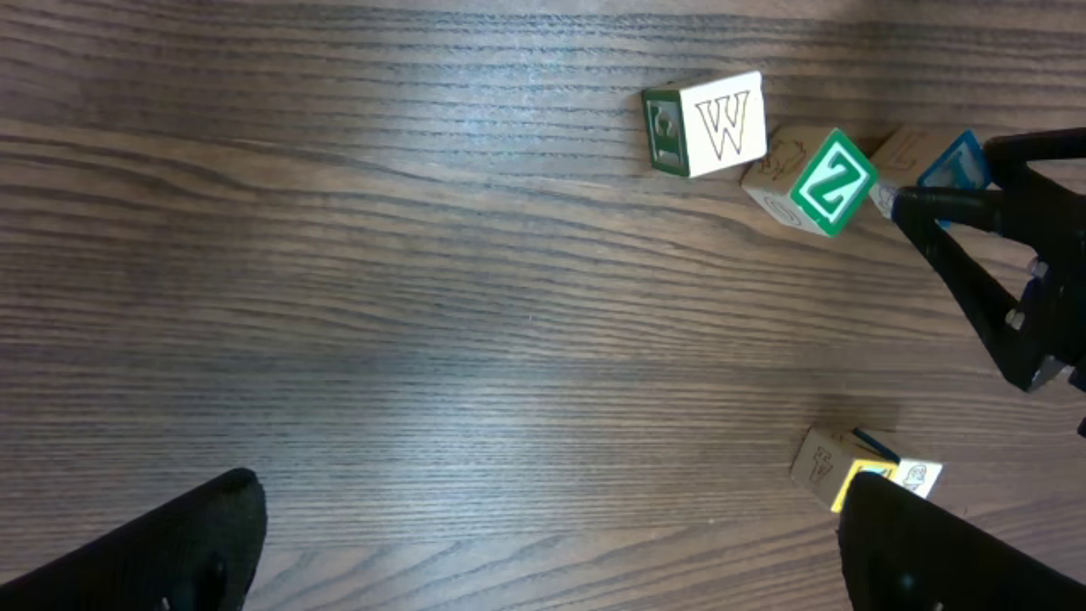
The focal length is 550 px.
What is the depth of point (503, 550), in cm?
25.7
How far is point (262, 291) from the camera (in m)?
0.191
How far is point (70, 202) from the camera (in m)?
0.167
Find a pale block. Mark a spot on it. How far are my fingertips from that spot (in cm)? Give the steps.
Where the fingertips would meet: pixel (539, 502), depth ≈ 9.5 cm
Pale block: pixel (706, 116), depth ≈ 18.2 cm
Forward = object depth − fingertip depth = 18.2 − 9.5 = 8.7 cm
Right of the fingertips ≈ 5.5 cm
Down from the fingertips ≈ -9.7 cm
Total distance = √(forward² + right² + down²) = √(8.7² + 5.5² + (-9.7)²) = 14.1 cm
